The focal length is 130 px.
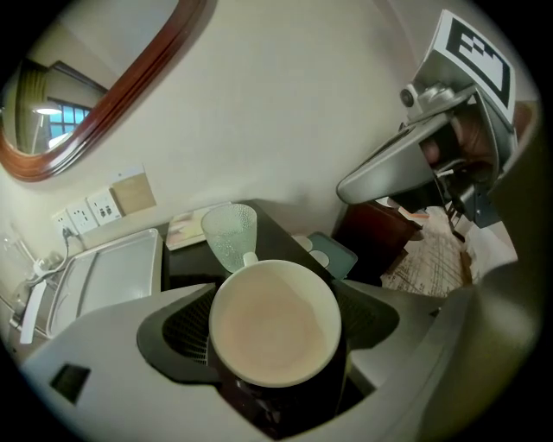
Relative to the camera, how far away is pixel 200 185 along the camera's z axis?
0.332 meters

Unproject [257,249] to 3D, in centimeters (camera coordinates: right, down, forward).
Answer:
(-3.3, 6.3, 25.4)

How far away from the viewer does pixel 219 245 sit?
0.550 feet

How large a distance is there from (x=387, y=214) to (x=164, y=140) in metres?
0.965

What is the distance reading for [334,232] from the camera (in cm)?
100.0

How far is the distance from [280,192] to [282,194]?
0.49 inches

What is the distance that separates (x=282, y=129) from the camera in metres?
0.372

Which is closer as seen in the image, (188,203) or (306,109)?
(188,203)

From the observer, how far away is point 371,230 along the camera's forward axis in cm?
69.3

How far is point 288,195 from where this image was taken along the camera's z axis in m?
0.527

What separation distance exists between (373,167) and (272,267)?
10.9 centimetres

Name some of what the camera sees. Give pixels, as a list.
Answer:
- textured glass [232, 235]
- cup [274, 321]

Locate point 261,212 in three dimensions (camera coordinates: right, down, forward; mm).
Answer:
(-35, -16, 369)

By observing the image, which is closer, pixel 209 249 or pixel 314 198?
pixel 209 249

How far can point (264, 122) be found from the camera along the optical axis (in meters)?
0.333

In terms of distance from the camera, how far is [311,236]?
0.613 m

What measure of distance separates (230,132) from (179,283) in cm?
36.7

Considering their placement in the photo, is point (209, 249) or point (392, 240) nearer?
point (209, 249)
